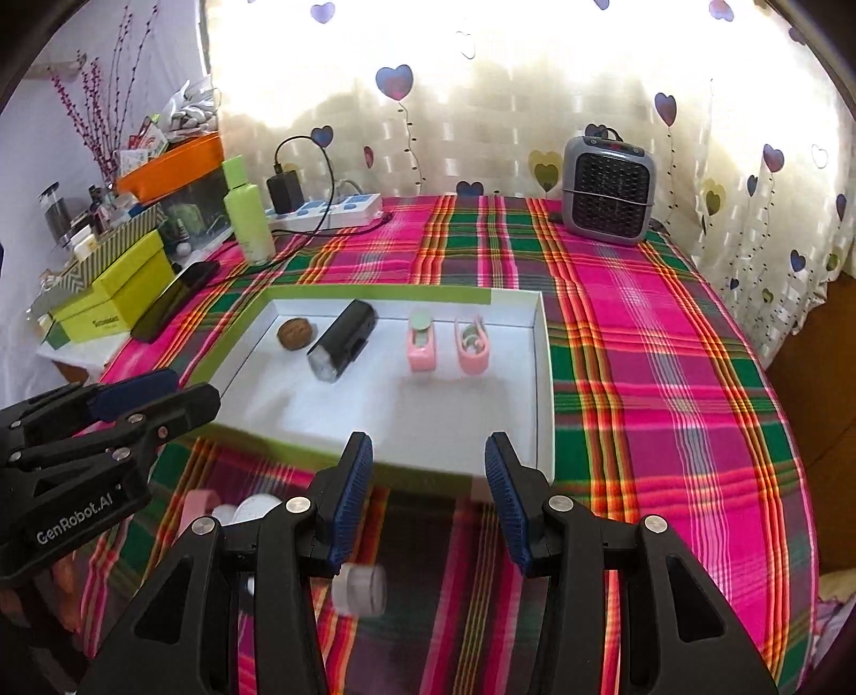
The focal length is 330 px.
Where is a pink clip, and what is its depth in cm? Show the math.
Position in the image: (474, 346)
Edges: (457, 348), (489, 343)
Size in pixels = √((489 - 457)² + (348 - 343)²) = 32 px
True size ≈ 2.2 cm
Depth = focal length · true size / size in pixels = 330 · 2.2 / 32 = 22.7 cm
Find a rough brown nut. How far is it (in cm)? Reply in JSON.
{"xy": [295, 334], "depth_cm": 24.7}
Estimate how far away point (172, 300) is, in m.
0.343
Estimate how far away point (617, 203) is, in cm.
31.1
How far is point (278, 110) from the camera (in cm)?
44.1
